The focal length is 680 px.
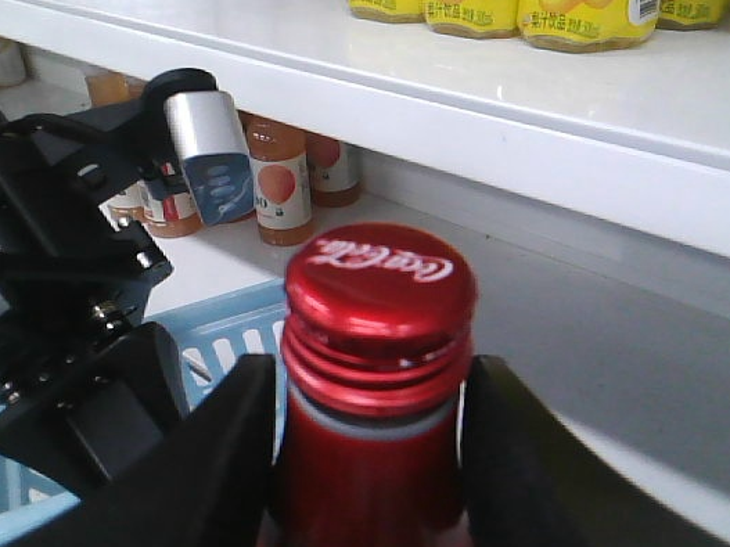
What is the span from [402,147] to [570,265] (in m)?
0.46

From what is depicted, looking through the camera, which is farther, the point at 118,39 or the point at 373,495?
the point at 118,39

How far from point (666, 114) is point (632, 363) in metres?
0.38

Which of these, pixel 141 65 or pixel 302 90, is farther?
pixel 141 65

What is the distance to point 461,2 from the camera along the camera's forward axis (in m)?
0.36

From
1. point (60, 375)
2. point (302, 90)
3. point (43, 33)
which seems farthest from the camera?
point (43, 33)

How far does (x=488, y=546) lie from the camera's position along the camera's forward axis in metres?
0.10

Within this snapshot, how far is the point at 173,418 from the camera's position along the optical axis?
212 mm

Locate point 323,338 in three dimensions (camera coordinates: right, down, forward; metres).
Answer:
(-0.005, 0.009, 0.089)

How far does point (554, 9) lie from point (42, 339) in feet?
0.89

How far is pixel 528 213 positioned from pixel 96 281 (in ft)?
1.94

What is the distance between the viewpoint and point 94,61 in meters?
0.47

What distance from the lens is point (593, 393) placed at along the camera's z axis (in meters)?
0.56

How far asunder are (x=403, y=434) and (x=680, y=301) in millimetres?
640

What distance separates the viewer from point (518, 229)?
29.55 inches

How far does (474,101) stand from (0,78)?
1.26 metres

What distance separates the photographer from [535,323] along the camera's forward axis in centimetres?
64.7

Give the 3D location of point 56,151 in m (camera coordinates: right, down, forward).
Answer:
(-0.100, -0.040, 0.221)

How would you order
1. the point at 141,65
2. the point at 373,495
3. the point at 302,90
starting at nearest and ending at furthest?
the point at 373,495, the point at 302,90, the point at 141,65

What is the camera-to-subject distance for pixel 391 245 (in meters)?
0.10

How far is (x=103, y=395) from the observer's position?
0.21 metres

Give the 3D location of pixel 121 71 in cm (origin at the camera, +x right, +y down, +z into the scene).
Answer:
(-16.1, -13.4, 44.7)

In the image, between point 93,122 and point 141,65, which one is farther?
point 141,65
